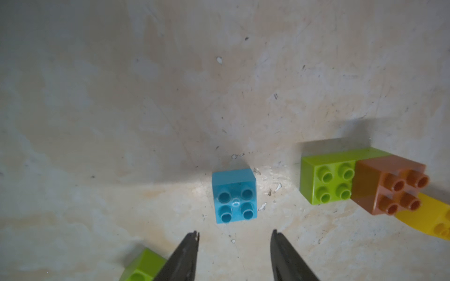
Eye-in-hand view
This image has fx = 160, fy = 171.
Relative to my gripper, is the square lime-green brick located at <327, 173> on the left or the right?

right

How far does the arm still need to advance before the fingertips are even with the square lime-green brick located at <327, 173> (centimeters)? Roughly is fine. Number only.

3

